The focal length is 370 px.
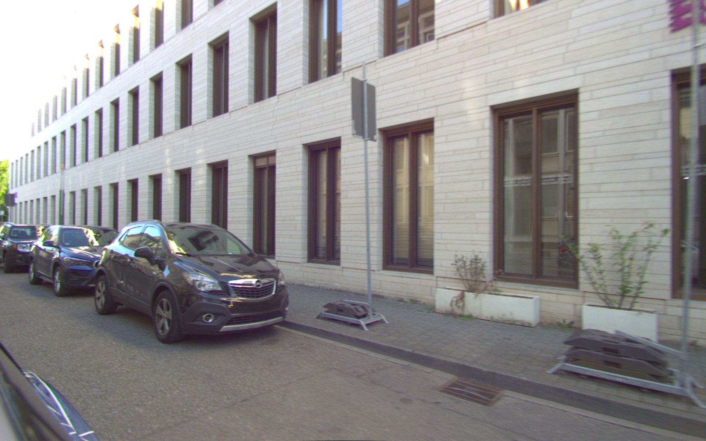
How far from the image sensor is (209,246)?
6.93m

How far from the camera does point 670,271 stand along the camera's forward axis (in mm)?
4834

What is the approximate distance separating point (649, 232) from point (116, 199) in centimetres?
2128

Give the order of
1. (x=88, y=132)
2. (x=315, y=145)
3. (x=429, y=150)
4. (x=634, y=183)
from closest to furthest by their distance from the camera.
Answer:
(x=634, y=183) < (x=429, y=150) < (x=315, y=145) < (x=88, y=132)

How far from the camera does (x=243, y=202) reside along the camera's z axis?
1106 centimetres

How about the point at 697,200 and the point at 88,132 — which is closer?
the point at 697,200

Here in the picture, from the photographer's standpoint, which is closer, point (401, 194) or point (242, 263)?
point (242, 263)

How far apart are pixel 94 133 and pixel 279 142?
53.1 ft

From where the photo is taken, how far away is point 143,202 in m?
15.8

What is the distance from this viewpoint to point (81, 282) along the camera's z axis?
7.98 metres

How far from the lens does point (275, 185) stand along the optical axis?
10143mm

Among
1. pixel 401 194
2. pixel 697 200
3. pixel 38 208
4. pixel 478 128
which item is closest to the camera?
pixel 697 200

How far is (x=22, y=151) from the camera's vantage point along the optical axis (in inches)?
1318

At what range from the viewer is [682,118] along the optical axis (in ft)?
16.3

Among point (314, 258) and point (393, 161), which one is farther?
point (314, 258)

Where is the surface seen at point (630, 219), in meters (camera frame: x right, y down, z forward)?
(3.97, 0.01, 5.15)

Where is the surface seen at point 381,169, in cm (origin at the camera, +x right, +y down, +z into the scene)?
(75, -107, 803)

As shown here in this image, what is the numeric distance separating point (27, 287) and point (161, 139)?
723 centimetres

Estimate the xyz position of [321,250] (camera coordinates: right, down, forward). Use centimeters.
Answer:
(-69, 81, 968)

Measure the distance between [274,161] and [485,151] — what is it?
609 centimetres

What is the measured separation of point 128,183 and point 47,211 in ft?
49.8

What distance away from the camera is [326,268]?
8.82m

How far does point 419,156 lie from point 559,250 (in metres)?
4.48
